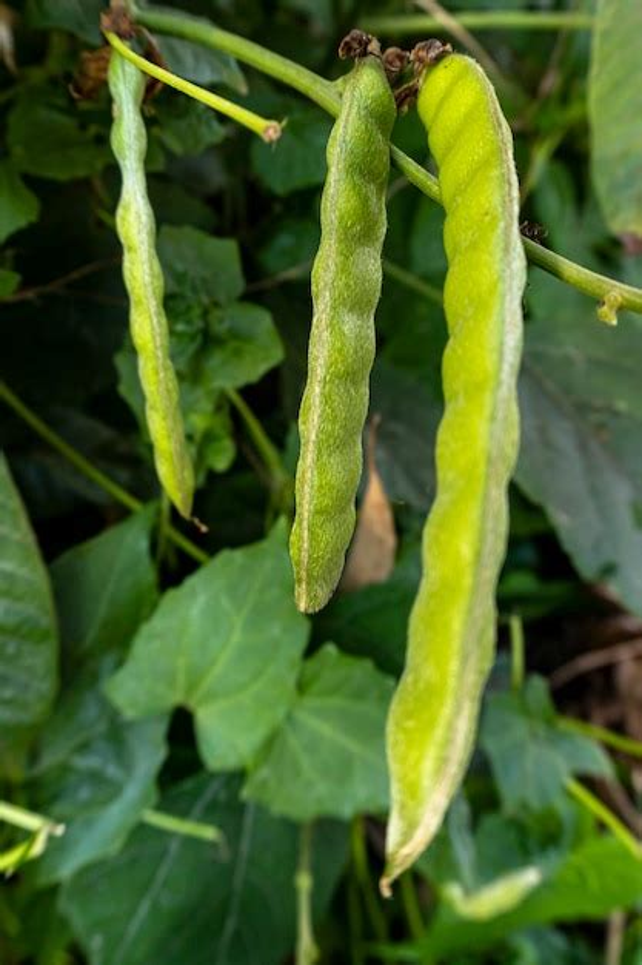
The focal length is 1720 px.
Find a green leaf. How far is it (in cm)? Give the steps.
Location: (222, 652)
Edge pixels: (203, 760), (280, 526)
Size in the image = √((280 - 203)² + (760 - 526)²) = 246 px
Physical size ≈ 4.9 cm
Distance = focal length × physical size / size in the image = 1720 × 4.9 / 246 = 34.3 cm
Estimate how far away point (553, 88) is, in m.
0.444
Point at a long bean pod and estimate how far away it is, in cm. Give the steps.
Location: (462, 461)
Edge pixels: (388, 887), (487, 79)
Size in the image = √((487 - 388)² + (887 - 79)²) = 814 px
Physical size ≈ 10.5 cm
Distance = focal length × physical size / size in the image = 1720 × 10.5 / 814 = 22.2 cm
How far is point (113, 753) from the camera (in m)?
0.357
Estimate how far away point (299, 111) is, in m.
0.355
